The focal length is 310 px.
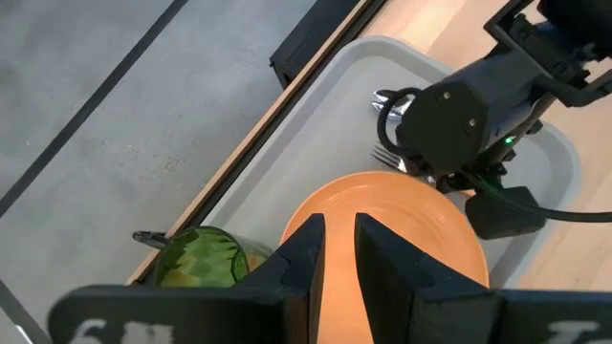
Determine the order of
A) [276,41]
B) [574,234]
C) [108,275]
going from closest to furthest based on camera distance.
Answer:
[574,234] < [108,275] < [276,41]

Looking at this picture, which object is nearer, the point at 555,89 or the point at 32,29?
the point at 555,89

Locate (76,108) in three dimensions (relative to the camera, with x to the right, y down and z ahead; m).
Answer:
(-1.191, -0.344, 1.567)

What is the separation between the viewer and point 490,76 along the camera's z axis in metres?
0.208

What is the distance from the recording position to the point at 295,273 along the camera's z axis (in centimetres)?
6.4

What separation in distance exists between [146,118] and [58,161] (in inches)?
19.03

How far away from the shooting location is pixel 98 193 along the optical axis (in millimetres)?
1411

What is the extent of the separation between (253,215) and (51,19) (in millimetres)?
2138

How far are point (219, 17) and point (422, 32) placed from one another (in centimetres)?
139.3

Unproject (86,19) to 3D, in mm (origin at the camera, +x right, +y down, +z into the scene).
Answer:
(-1249, -877, 1720)

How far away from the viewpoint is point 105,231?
53.32 inches

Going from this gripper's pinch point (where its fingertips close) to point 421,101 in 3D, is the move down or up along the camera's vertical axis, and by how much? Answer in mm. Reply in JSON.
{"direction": "up", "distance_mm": 75}

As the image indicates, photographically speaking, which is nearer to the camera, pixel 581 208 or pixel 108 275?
pixel 581 208

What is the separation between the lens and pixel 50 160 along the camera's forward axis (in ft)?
4.918

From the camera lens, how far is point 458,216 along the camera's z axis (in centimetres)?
39.7

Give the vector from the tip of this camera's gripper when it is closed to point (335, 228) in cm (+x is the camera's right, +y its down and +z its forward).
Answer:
(2.6, 5.4, 31.5)

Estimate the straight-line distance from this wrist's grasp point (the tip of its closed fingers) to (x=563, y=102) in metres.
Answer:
0.206

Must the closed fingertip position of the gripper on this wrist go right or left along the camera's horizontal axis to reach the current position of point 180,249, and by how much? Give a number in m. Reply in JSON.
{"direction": "left", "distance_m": 0.141}

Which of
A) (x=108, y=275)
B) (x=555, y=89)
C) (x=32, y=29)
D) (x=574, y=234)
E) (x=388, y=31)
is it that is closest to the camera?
(x=555, y=89)

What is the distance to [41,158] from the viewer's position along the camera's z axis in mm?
1510

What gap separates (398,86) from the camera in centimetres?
46.7

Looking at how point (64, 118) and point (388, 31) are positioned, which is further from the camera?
point (64, 118)

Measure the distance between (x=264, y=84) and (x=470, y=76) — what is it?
1316 millimetres

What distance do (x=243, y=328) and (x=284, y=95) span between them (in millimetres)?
463

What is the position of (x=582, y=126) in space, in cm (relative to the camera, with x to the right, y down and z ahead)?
(37.2, -6.7, 41.6)

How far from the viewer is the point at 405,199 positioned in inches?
16.52

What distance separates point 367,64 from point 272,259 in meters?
0.466
